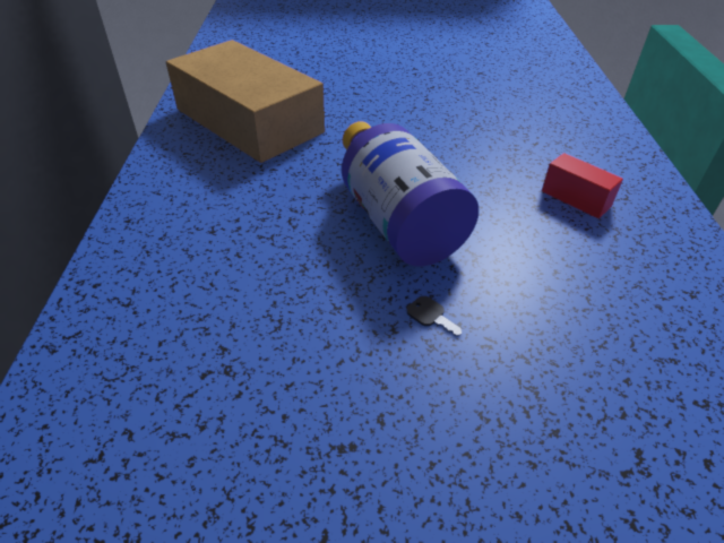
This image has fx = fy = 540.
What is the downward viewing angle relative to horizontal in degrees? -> ~44°
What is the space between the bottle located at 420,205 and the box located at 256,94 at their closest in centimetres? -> ~7 cm
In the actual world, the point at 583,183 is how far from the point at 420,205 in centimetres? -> ~17 cm
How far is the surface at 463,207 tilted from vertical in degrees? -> ~0°
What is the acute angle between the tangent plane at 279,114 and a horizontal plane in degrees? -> ~90°
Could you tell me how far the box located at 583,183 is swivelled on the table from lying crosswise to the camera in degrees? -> ~45°
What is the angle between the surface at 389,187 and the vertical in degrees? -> ~43°
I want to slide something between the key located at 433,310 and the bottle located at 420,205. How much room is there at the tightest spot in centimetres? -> ~3 cm
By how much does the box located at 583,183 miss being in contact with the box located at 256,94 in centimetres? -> ~22 cm
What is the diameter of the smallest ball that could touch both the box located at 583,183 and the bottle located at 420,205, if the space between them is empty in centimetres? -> ~10 cm
